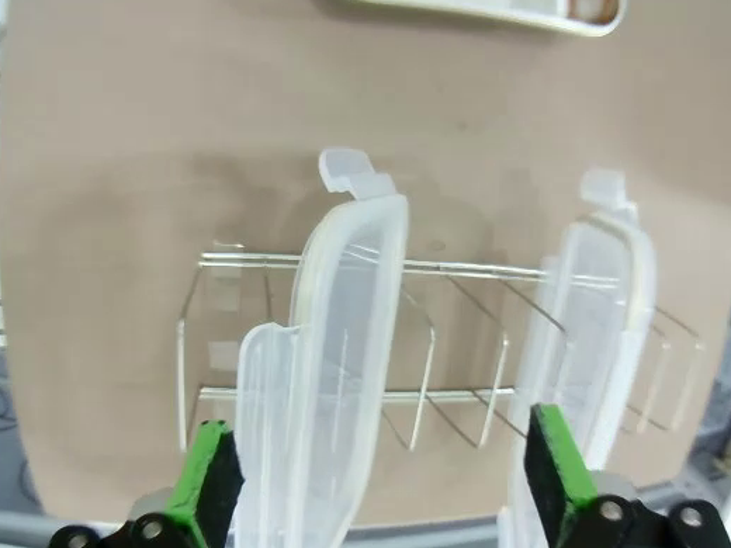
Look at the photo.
> Checking: how far is the spot at [89, 221] from my camera right now?
Options: 27.8 cm | 54.3 cm | 14.2 cm
27.8 cm
> the spot at [609, 232] further from lens than the spot at [96, 70]
Options: Yes | No
No
> What distance separates the spot at [248, 243] from the camera?
Options: 30.1 cm | 15.1 cm | 7.6 cm
30.1 cm
> Distance of the spot at [506, 266] from the lens?
Options: 22.6 cm | 33.8 cm | 10.1 cm | 15.1 cm
33.8 cm
> what depth is the spot at [298, 21] at
Options: 58.8 cm | 27.4 cm
27.4 cm
> From the camera, how far is the spot at [700, 179]?
Options: 10.5 cm | 35.8 cm | 19.3 cm
35.8 cm
> What is the true 3D distance from the spot at [89, 221] to the spot at [298, 21]?
Options: 8.6 cm | 17.1 cm
17.1 cm
> Estimate how far the spot at [96, 70] lies from the spot at [609, 232] in the physical scene.
Options: 28.9 cm | 50.4 cm | 152.8 cm | 87.7 cm
28.9 cm
